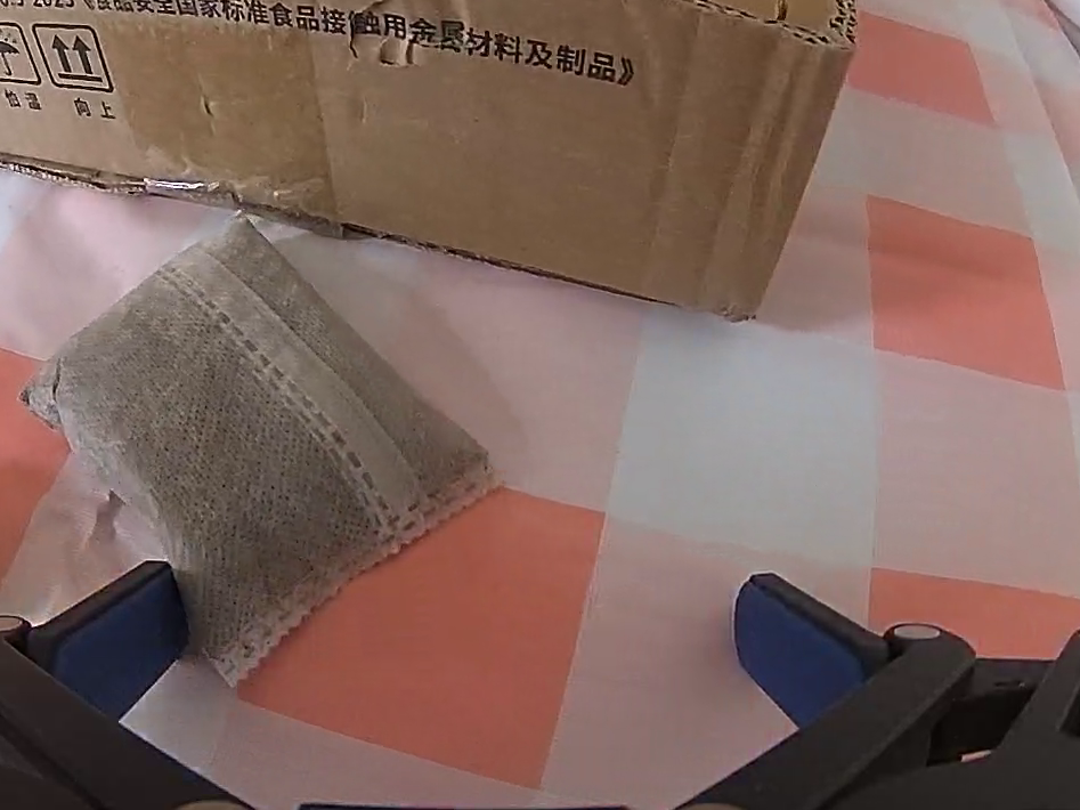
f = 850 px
- Would the grey pouch be in the half of this photo touching the neighbouring image if the neighbour went on the right?
- no
- Would the grey pouch get closer to the centre if the camera's view shifted right?
- no
